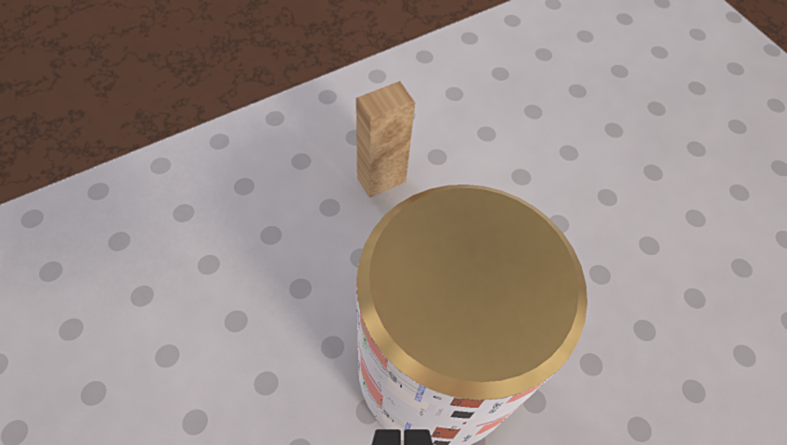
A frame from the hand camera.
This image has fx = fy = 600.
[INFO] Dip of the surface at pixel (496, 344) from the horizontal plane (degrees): 0
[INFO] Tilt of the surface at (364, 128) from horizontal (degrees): 90
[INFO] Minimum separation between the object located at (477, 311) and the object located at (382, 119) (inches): 2.5
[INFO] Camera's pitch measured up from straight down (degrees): 29
